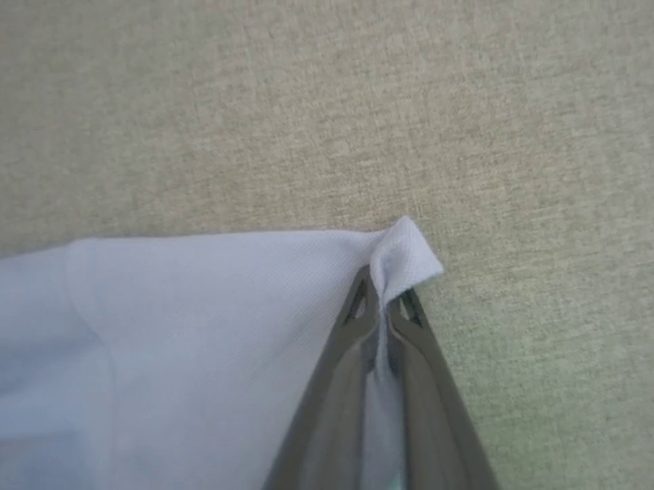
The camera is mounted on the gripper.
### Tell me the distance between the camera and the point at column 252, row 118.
About 0.108 m from the camera.

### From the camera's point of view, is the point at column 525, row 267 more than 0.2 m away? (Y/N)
N.

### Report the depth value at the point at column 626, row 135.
0.086 m from the camera.

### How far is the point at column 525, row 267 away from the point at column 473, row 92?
Straight line: 0.054 m.

